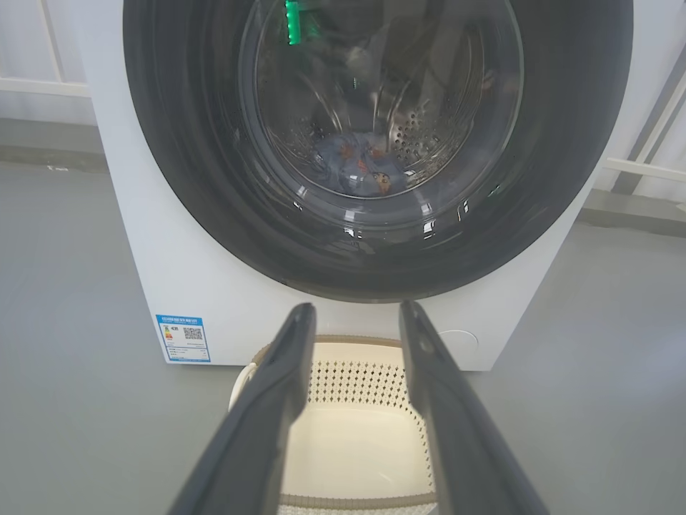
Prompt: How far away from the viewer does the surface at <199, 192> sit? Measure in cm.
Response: 37.9

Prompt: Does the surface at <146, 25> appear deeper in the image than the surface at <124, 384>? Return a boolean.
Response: false

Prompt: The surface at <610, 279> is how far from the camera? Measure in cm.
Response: 98.1

